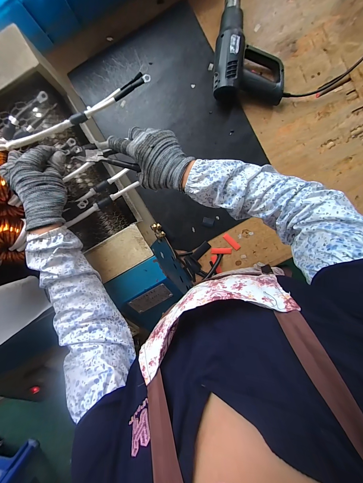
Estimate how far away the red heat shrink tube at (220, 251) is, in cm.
63.5
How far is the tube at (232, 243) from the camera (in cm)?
62.8
